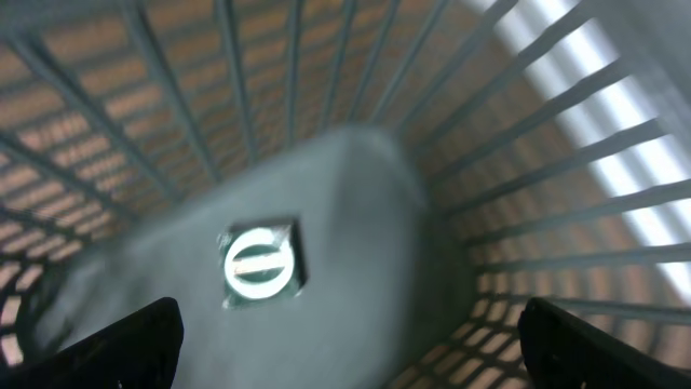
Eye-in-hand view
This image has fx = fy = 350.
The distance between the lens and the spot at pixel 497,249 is 12.4 inches.
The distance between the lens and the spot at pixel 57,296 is 10.9 inches.
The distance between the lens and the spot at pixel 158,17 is 5.6 inches.
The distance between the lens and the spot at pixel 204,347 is 11.6 inches.
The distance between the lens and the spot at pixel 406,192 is 14.3 inches.
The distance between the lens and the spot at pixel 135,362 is 3.2 inches.
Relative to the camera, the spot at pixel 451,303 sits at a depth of 13.5 inches.
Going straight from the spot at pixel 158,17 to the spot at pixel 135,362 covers 5.1 inches.
